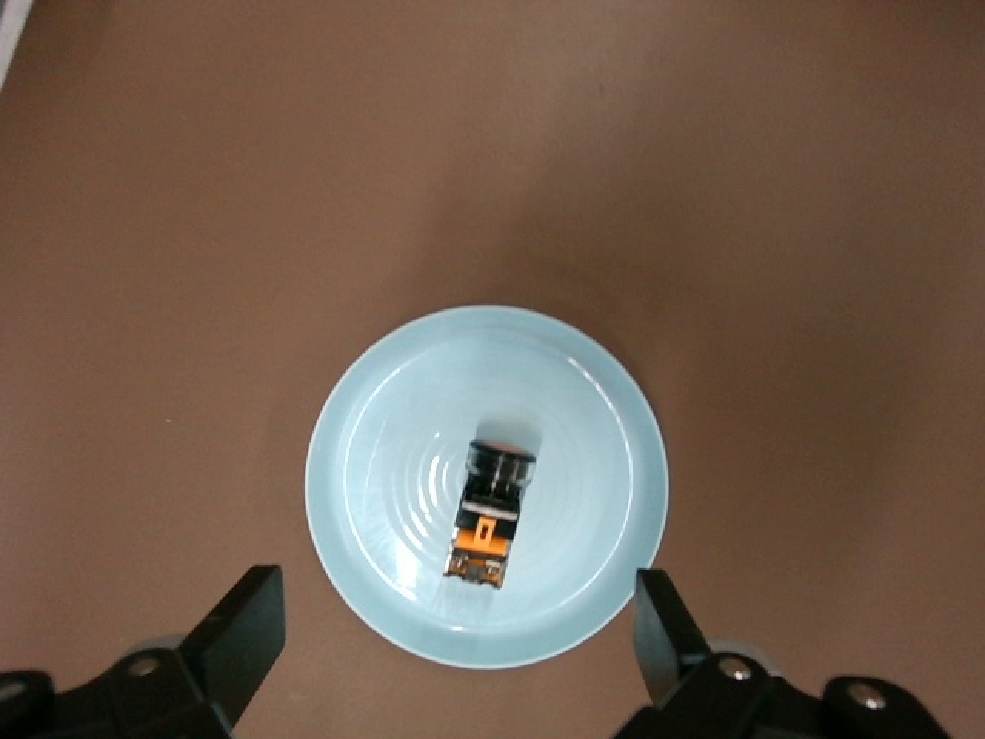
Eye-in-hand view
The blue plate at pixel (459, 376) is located 165 mm from the end effector's fingertips.
